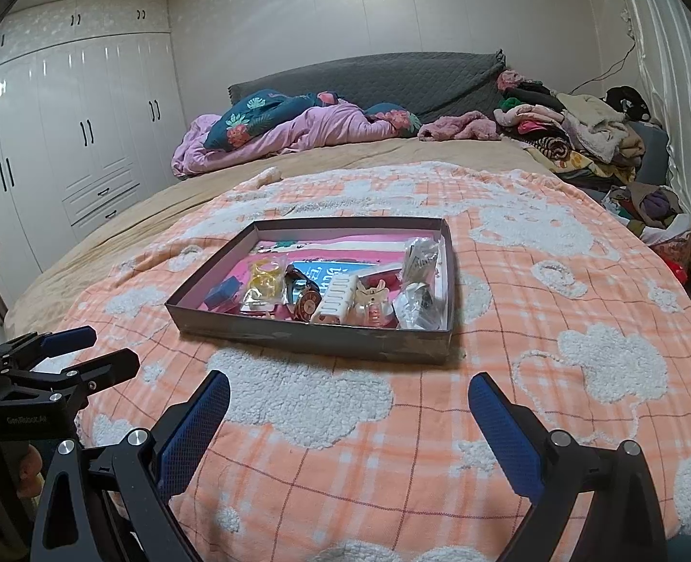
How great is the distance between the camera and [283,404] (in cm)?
22.7

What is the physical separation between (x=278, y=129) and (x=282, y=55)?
44.88 inches

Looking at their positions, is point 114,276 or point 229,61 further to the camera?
point 229,61

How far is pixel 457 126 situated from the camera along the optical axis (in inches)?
52.22

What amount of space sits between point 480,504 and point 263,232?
0.463m

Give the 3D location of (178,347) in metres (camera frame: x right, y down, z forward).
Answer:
(-0.192, 0.074, 0.293)

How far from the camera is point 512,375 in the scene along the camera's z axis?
20.5cm

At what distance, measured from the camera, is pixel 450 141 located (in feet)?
4.180

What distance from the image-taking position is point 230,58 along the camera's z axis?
1975mm

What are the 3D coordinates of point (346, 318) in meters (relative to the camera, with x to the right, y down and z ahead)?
(0.001, 0.032, 0.249)

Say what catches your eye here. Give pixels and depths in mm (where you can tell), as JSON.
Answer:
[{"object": "white hair clip", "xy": [335, 299], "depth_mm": 262}, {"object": "watch", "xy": [306, 307]}]

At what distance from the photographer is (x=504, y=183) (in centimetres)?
62.6

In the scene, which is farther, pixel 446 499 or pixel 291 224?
pixel 291 224

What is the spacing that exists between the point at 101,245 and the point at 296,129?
3.745 ft

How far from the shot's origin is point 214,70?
206.2 centimetres

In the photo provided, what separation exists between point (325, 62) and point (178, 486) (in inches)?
98.67

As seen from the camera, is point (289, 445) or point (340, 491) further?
point (289, 445)

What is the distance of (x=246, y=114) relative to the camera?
4.615 feet
